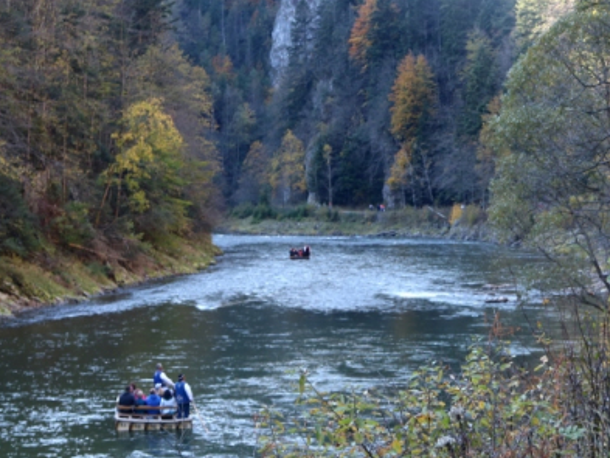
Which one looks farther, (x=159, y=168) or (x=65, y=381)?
(x=159, y=168)

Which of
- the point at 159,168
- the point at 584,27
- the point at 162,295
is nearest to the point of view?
the point at 584,27

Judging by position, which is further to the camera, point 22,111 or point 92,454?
point 22,111

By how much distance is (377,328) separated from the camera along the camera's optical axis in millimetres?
28656

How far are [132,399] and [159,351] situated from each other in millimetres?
7286

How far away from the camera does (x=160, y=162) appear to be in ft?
166

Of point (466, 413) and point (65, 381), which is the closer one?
point (466, 413)

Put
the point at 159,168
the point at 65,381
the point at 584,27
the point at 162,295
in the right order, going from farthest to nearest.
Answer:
the point at 159,168
the point at 162,295
the point at 584,27
the point at 65,381

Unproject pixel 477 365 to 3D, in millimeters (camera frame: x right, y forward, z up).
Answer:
(1423, 7231, -1126)

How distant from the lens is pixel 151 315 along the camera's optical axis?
32019 millimetres

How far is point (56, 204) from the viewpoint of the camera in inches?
1696

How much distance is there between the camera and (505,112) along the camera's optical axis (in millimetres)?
29256

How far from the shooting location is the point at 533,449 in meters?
6.21

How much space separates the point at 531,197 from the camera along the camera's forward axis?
26.2 metres

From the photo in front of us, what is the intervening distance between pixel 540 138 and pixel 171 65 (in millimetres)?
39056

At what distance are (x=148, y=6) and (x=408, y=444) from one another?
56.9 meters

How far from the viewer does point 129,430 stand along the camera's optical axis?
17.2m

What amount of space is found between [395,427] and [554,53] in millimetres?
23703

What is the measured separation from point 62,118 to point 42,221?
6.14m

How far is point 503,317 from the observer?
2829 cm

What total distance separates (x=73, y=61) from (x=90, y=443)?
109 ft

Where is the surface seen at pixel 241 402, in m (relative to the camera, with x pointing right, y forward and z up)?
(-1.32, 18.75, -3.65)

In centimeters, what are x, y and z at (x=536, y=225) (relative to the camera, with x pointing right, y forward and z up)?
(711, 2675, 9)
